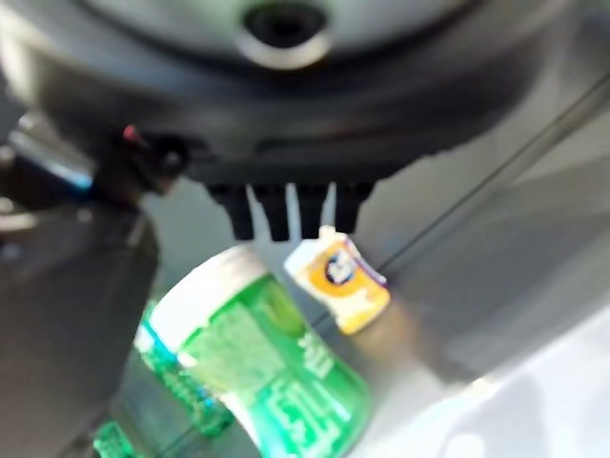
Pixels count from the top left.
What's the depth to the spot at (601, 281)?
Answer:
74 millimetres
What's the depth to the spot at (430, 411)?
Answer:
84 millimetres
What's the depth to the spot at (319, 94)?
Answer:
49 millimetres
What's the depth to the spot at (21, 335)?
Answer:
52 millimetres
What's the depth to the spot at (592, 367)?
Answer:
62 millimetres
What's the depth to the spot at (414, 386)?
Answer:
99 millimetres
